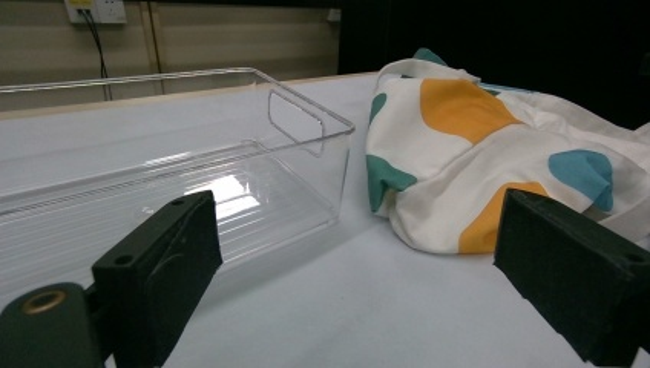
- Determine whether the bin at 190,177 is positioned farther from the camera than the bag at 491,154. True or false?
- false
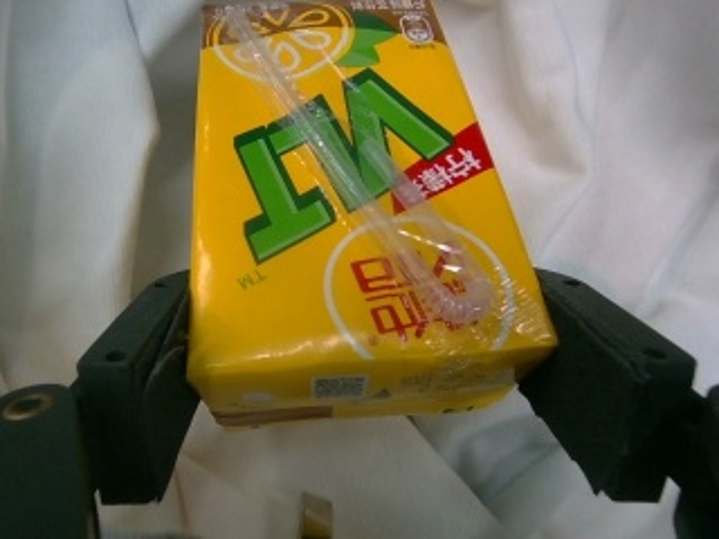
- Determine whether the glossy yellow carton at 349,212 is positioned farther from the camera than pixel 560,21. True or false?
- false
